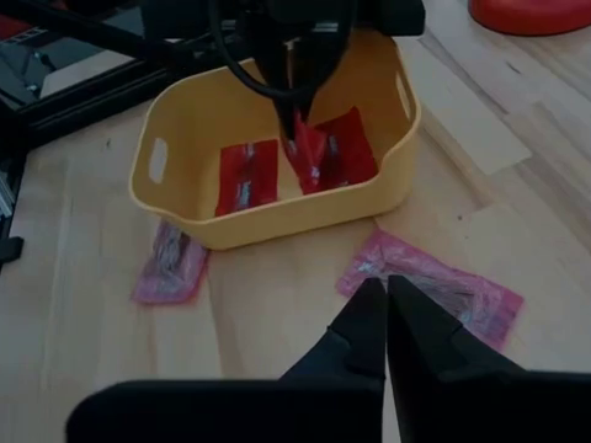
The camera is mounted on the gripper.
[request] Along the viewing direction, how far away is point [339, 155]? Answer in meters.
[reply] about 0.343m
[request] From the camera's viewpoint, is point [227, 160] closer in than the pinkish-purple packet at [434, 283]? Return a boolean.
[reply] false
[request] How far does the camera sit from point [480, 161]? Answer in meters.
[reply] about 0.306m
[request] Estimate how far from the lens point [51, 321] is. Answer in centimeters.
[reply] about 34.8cm
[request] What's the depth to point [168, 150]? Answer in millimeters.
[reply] about 336mm
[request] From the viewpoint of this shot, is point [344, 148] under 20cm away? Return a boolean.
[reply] false
